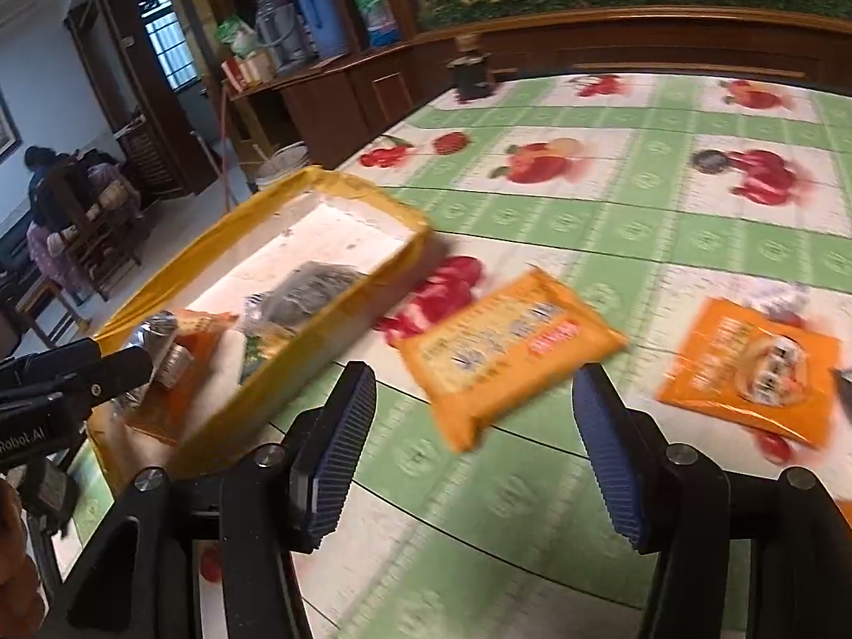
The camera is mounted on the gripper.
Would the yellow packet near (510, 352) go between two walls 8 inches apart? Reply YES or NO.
YES
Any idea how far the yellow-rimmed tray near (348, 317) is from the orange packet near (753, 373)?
~9.0 inches
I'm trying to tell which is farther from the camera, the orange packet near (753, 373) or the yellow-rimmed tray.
the yellow-rimmed tray
